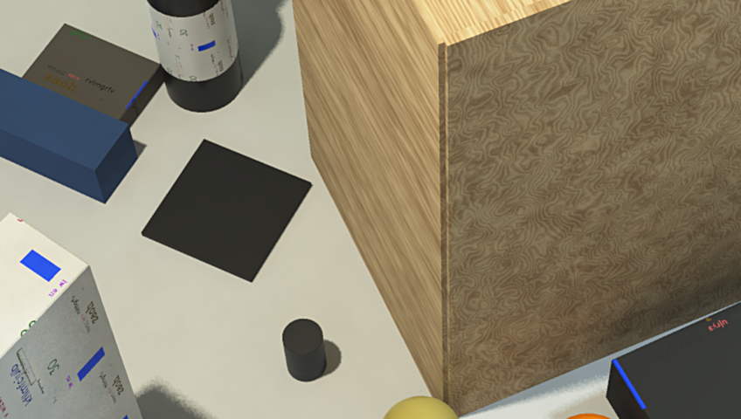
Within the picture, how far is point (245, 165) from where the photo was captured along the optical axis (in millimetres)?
1300

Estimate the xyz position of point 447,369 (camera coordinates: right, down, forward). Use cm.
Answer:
(5.0, 10.3, 112.9)

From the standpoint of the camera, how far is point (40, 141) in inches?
50.02

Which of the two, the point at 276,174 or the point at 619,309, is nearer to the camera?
the point at 619,309

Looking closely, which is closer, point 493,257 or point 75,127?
point 493,257

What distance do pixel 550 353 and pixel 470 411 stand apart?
0.070 meters

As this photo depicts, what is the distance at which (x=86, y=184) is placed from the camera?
4.205 ft

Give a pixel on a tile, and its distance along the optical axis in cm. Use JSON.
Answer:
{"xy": [226, 209], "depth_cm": 128.0}

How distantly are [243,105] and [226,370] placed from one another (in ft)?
0.742

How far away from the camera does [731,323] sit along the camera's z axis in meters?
1.156

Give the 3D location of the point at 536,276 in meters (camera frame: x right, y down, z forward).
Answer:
(0.101, 0.041, 1.069)

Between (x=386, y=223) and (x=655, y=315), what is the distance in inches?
8.00

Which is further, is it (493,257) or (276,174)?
(276,174)

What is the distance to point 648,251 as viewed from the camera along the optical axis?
3.628ft

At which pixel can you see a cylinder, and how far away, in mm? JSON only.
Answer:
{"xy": [304, 350], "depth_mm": 1174}

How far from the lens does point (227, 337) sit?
1.229m

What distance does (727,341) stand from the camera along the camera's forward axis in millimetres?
1148

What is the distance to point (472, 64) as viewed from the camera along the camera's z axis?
860mm

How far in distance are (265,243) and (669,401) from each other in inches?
12.44
